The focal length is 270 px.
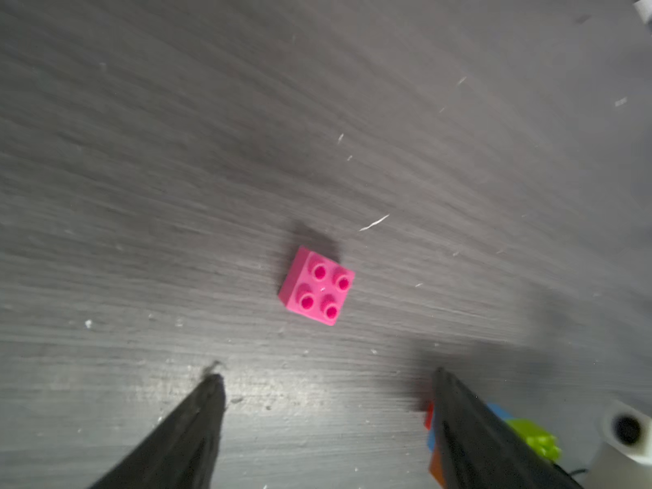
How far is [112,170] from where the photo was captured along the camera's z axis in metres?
0.121

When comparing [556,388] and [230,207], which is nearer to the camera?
[230,207]

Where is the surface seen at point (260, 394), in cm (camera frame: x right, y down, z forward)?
(-3.9, 8.3, 16.5)

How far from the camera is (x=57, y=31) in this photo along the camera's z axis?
108mm

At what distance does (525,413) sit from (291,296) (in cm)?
30.6

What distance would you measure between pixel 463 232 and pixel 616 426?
18.2 cm

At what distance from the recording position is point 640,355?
41.9 centimetres

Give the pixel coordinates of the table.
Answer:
[95, 169]

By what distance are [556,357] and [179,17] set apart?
0.435 m

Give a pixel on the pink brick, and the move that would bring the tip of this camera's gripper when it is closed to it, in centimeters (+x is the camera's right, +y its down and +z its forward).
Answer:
(315,288), offset (-0.5, -2.5, 5.4)

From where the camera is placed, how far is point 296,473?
0.595 ft

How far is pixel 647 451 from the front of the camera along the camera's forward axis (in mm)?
194

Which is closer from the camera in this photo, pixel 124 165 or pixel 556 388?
pixel 124 165

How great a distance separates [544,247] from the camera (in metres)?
0.278

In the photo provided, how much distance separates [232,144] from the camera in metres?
0.141

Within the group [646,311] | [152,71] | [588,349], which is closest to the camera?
[152,71]

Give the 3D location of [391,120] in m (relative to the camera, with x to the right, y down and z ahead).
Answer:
(0.044, -0.078, 0.182)

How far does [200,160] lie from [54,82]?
2.34 inches

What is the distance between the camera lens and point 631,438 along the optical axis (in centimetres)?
20.8
